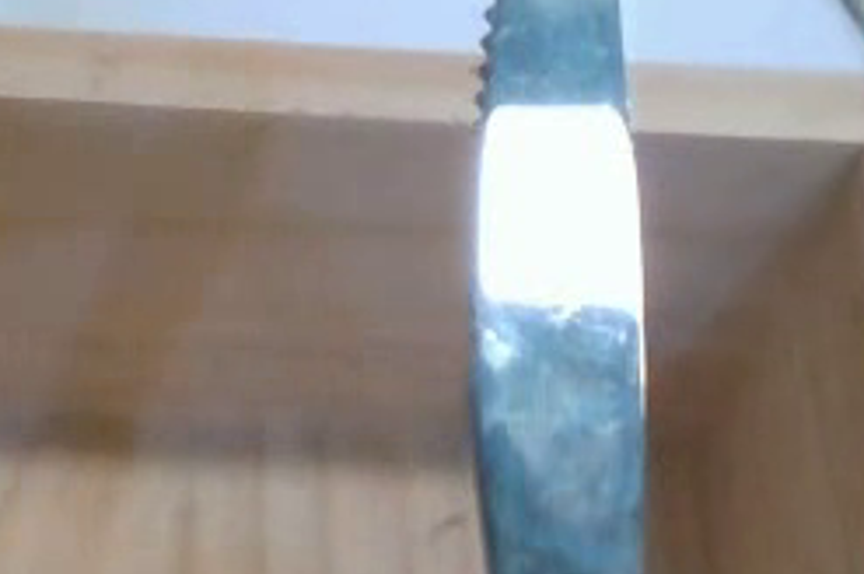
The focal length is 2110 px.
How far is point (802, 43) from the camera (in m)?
0.51
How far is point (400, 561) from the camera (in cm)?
39.4
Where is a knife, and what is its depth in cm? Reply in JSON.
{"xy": [557, 180], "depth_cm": 18.9}
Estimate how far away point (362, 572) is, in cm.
39.2
